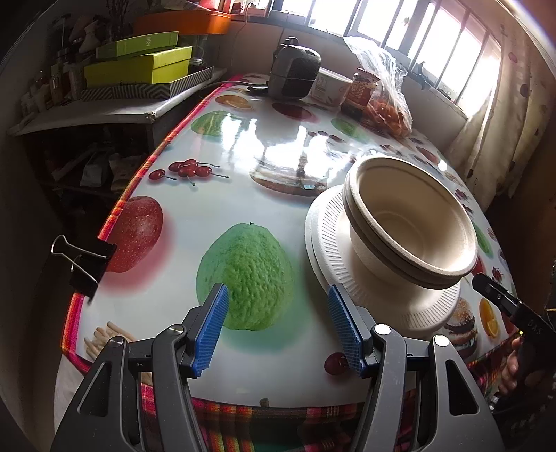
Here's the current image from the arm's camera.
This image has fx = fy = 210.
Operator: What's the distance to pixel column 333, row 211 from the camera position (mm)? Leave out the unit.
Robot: 203
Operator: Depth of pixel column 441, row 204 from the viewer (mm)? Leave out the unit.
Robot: 167
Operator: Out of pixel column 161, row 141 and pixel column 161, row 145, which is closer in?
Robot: pixel column 161, row 145
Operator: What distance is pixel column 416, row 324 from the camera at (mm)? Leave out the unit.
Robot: 133
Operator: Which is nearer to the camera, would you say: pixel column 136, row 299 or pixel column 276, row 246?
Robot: pixel column 136, row 299
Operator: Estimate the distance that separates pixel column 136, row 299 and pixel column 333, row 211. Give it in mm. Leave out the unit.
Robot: 187
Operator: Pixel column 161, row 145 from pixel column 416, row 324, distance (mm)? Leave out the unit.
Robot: 334
